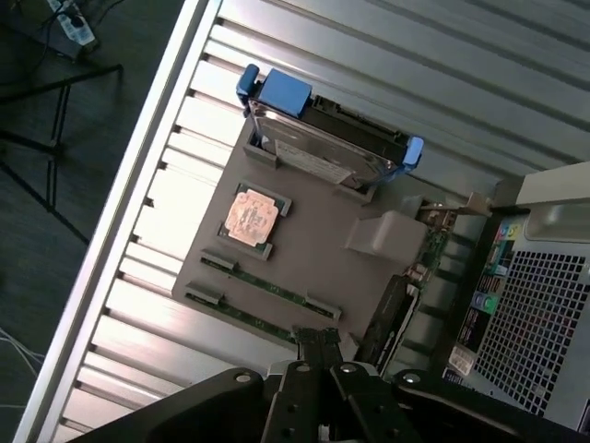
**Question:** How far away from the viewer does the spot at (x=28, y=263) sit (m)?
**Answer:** 1.201

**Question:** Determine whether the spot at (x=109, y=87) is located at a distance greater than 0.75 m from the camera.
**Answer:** yes

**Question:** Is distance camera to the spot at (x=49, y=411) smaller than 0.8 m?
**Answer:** yes

